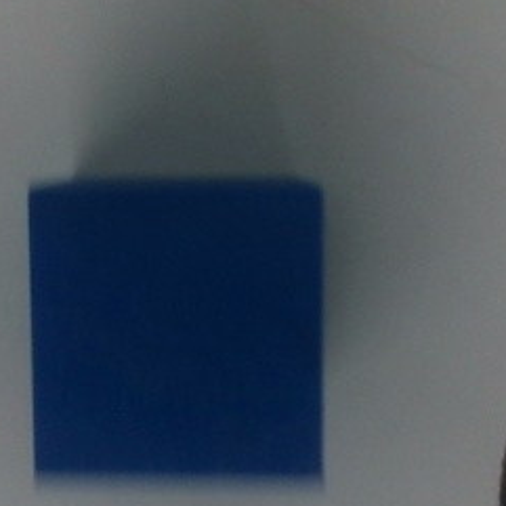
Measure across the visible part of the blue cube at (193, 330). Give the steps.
Actual size ≈ 5.0 cm
Edge pixels: (32, 330), (322, 330)
Size in the image = 322 − 32 = 290 px
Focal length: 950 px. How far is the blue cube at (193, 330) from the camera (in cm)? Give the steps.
Depth = focal length × actual size / size in the image = 950 × 5.0 / 290 = 16.4 cm
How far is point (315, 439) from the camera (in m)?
0.165
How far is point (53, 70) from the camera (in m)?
0.203
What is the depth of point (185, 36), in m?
0.201
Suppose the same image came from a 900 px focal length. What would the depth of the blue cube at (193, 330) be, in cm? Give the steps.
Depth = focal length × actual size / size in the image = 900 × 5.0 / 290 = 15.5 cm
